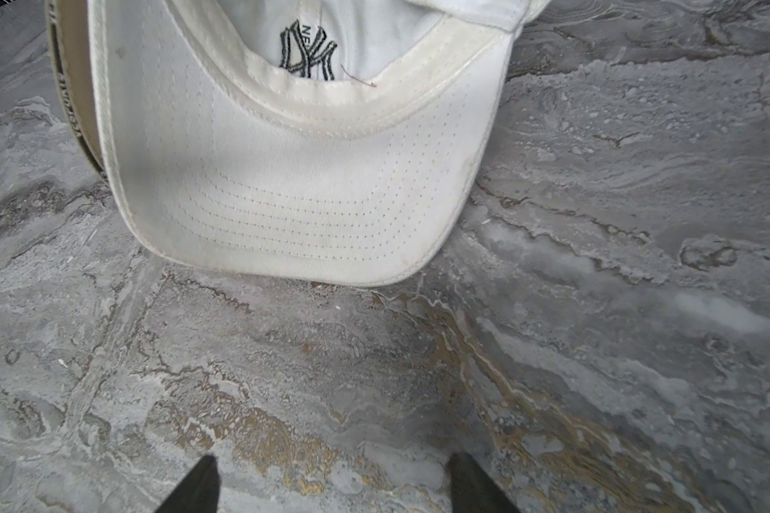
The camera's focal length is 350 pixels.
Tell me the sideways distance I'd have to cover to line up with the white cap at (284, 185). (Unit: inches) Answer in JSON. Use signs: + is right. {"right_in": -1.2}
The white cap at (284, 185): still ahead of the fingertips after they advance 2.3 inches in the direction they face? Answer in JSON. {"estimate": true}
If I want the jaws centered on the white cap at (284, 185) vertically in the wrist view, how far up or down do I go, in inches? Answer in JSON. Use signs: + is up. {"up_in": 1.6}
